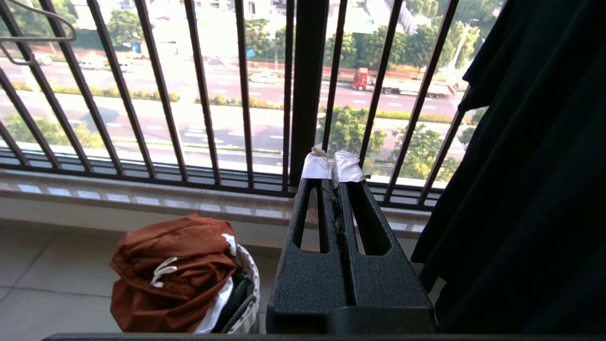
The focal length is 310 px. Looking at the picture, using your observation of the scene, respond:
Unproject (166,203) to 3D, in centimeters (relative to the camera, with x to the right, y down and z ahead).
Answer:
(-51.5, 11.2, 113.1)

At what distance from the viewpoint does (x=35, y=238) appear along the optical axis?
1.282 m

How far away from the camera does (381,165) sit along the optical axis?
3.625ft

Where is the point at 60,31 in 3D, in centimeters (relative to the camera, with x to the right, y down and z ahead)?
(-65.4, -37.9, 80.5)

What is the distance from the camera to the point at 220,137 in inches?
41.56

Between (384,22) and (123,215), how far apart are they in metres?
1.195

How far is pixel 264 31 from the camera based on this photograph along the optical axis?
0.790 meters

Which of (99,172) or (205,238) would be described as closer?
(205,238)

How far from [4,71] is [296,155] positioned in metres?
0.936

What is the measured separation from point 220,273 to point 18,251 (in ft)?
3.536

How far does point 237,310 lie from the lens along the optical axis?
2.328 ft

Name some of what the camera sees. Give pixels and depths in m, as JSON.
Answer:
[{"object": "laundry basket", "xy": [248, 279], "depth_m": 0.790}, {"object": "rust-brown garment", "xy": [174, 270], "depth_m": 0.710}]

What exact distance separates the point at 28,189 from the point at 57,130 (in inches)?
10.95

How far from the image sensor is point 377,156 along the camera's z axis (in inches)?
42.33

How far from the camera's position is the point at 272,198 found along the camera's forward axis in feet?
3.790

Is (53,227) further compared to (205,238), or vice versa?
(53,227)

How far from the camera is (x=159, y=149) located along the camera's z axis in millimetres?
1118
